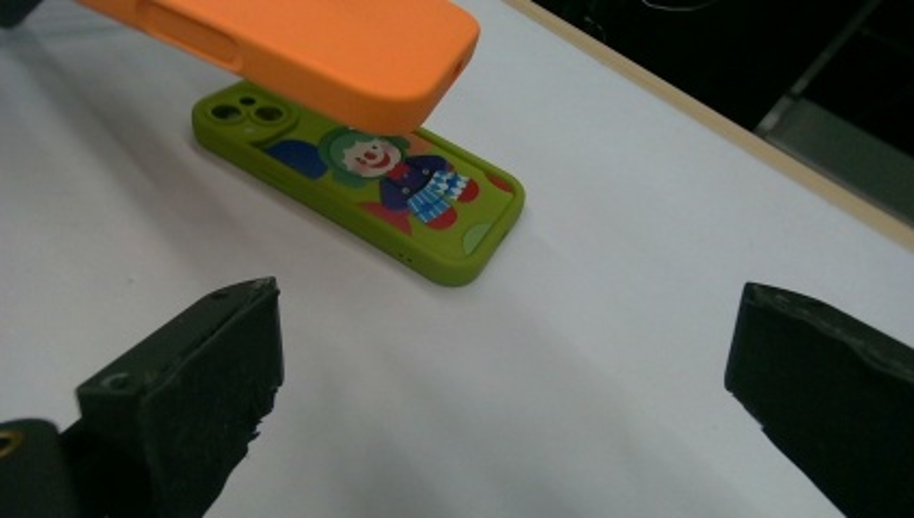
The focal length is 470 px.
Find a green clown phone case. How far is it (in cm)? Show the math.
Pixel: (410, 193)
Edge pixels: (229, 86), (499, 244)
Size in pixels = √((499 - 229)² + (244 - 86)²) = 313 px
Real size ≈ 15.1 cm
Depth = focal length × real size / size in pixels = 470 × 15.1 / 313 = 22.7 cm
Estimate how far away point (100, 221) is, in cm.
17.7
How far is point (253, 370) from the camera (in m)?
0.077
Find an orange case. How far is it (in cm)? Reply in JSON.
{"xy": [367, 59], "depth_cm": 11.1}
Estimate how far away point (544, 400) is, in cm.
17.4
